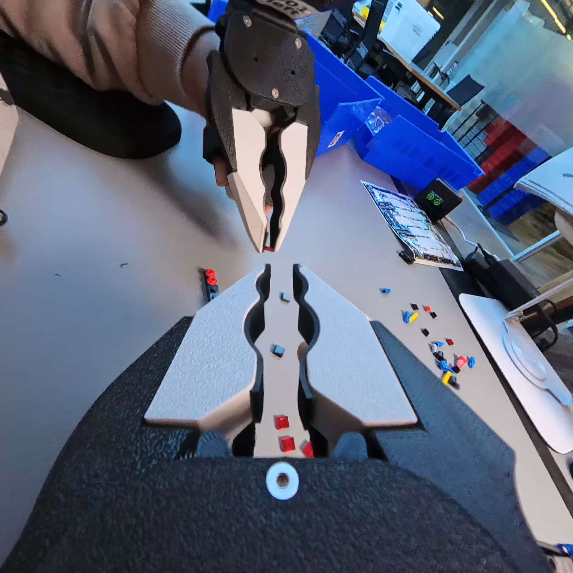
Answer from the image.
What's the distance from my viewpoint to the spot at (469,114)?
484.9 centimeters.
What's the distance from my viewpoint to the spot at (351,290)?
31.2 centimeters.
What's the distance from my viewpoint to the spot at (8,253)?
16.6 centimeters.
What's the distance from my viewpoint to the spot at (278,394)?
19.7 centimeters.
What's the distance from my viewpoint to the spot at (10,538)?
10.7 centimeters.
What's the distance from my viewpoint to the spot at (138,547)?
4.1 centimeters.
